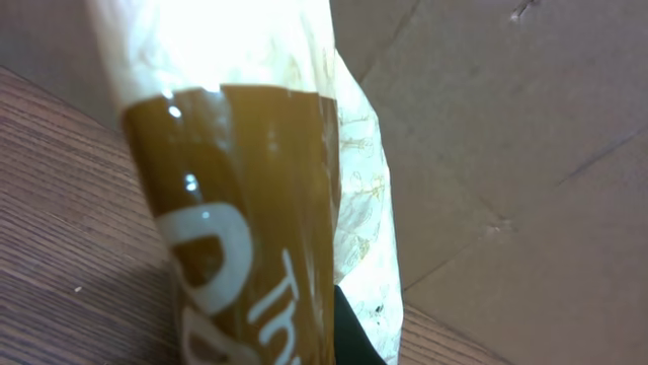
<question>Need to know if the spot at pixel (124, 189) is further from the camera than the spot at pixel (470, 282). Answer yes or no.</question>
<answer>no</answer>
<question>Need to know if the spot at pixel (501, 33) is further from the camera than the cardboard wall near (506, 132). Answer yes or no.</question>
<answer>no</answer>
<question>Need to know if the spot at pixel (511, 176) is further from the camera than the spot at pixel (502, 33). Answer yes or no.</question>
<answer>yes</answer>
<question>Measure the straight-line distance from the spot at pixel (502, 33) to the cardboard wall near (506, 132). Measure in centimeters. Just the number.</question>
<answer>5.8</answer>
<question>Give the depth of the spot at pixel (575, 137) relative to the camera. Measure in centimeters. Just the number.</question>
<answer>18.9</answer>
